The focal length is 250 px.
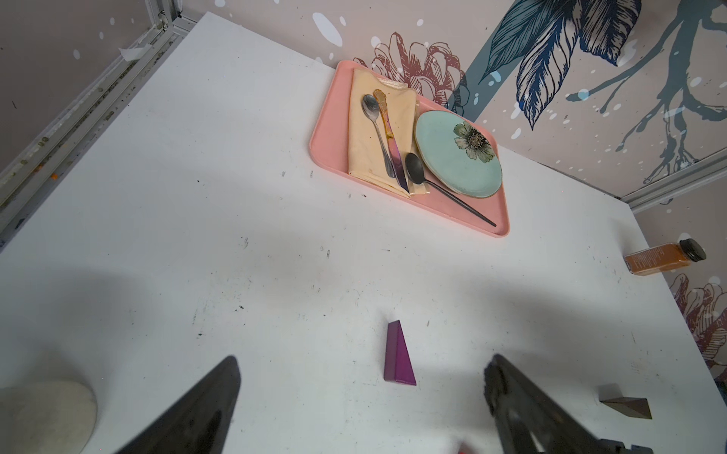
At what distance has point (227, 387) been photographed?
87 mm

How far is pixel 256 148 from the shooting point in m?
0.36

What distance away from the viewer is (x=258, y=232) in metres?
0.31

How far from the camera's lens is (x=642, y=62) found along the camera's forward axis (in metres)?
0.48

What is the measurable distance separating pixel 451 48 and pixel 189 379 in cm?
60.3

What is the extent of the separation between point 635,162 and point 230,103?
0.94m

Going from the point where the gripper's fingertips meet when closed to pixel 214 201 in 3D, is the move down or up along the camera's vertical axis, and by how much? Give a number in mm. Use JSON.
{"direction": "up", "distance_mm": 73}

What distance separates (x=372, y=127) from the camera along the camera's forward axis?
17.88 inches

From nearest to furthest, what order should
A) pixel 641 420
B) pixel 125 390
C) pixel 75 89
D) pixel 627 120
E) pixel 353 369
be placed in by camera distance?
pixel 125 390, pixel 353 369, pixel 75 89, pixel 641 420, pixel 627 120

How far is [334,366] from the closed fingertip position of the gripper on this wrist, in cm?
20.8

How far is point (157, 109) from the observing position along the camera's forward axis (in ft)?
1.08

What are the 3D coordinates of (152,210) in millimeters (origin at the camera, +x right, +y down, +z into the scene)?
(-228, -11, 278)

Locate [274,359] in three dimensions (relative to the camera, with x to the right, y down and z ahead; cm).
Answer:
(-8.9, 13.1, 26.0)

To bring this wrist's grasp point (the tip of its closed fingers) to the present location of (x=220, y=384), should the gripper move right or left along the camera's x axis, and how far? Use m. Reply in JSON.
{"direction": "left", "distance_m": 0.046}

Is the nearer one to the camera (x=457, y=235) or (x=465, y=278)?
(x=465, y=278)

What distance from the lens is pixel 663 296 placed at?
58.2cm

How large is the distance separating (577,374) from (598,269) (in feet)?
0.82

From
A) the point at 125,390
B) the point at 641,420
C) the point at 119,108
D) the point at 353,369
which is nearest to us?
the point at 125,390

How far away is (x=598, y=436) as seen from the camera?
1.180ft

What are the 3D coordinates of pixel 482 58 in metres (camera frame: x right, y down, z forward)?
(0.235, -0.297, 0.495)

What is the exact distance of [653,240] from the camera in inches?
27.37

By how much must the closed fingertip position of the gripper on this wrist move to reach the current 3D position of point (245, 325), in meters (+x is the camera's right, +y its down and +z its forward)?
(-0.120, 0.049, 0.168)

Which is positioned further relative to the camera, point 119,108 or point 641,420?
point 641,420

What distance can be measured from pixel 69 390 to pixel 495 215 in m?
0.56

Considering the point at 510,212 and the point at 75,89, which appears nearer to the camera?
the point at 75,89

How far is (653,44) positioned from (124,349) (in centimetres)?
86.2

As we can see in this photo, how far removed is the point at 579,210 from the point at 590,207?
60mm
